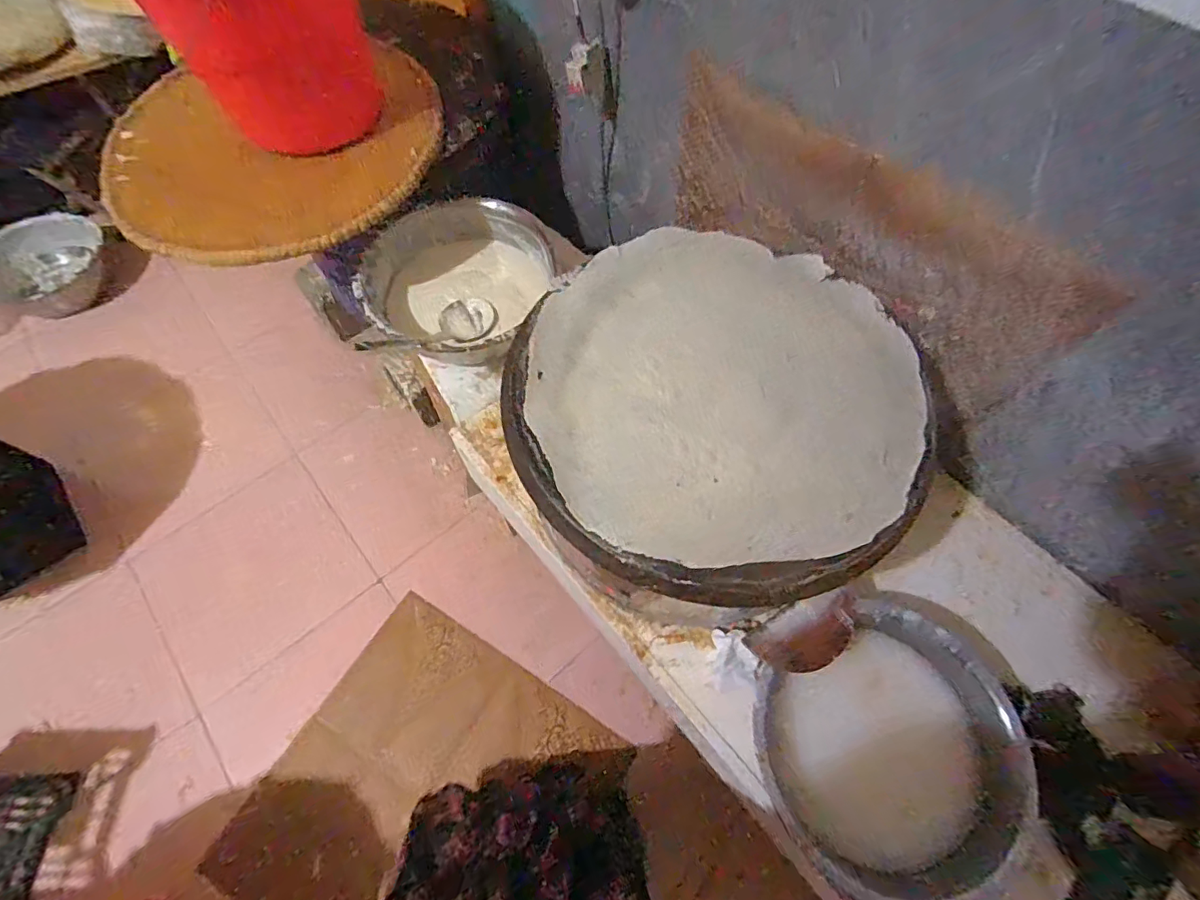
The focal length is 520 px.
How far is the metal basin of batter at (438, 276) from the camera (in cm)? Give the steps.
Opposite edges: (355, 277), (559, 277)
Real size ≈ 41.7 cm
Size in pixels = 559 − 355 = 204 px
Distance from the camera = focal length × real size ÷ size in pixels = 520 × 41.7 ÷ 204 = 106.3 cm
